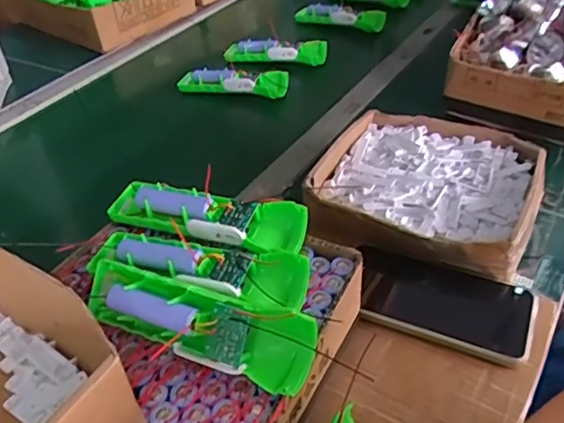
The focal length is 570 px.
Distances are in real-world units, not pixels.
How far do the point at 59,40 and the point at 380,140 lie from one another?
742mm

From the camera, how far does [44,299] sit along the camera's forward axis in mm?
368

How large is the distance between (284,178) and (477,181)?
0.708 ft

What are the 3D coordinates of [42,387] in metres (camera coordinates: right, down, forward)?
(-0.148, 0.108, 0.360)

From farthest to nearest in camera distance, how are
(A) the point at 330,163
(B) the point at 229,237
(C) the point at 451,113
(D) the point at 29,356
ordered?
(C) the point at 451,113 > (A) the point at 330,163 > (B) the point at 229,237 > (D) the point at 29,356

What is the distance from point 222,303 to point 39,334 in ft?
0.41

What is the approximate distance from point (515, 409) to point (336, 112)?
1.444ft

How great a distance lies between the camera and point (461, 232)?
20.56 inches

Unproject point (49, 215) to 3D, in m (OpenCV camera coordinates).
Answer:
(-0.375, 0.007, 0.925)

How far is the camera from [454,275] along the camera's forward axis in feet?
1.71

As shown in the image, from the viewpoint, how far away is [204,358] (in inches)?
14.38

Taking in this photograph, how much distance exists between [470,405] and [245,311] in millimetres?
193

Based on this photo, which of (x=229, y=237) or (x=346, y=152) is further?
(x=346, y=152)

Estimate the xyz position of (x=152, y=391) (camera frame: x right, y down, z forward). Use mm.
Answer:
(-83, 115, 370)

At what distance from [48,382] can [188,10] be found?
0.87m

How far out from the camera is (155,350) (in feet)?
1.28

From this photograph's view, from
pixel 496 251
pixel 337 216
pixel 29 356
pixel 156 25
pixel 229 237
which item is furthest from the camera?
pixel 156 25

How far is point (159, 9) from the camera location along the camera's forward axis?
101.9 cm

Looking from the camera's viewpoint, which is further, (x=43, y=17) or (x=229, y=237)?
(x=43, y=17)

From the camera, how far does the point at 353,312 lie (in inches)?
17.33

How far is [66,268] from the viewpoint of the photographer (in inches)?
17.88

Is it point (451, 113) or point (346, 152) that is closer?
point (346, 152)

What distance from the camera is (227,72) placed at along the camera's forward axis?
2.677ft
